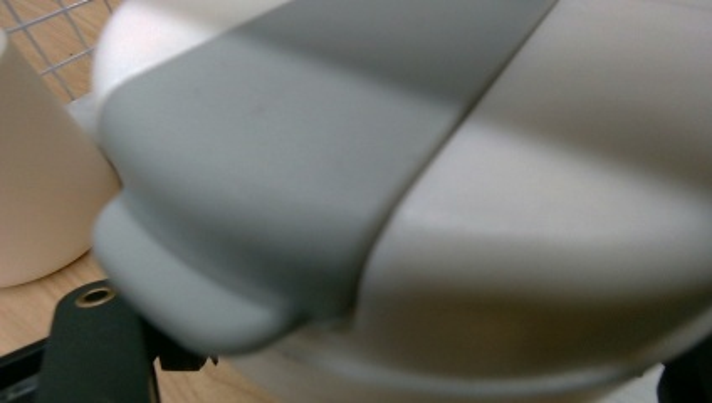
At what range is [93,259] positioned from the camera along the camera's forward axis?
0.180m

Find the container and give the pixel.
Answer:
[437, 193]

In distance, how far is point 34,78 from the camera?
14.5 centimetres

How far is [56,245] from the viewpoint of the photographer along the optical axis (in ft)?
0.537

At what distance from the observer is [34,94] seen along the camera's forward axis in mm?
143

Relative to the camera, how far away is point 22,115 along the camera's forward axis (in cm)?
13.7

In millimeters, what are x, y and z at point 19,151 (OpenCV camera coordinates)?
(-129, -19, 139)

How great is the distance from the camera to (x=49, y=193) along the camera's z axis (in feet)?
0.504

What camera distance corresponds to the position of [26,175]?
143 millimetres

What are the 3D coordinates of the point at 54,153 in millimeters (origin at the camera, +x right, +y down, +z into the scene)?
(-127, -20, 152)

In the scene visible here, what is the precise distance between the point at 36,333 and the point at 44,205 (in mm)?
56

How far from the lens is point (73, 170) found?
0.534 ft
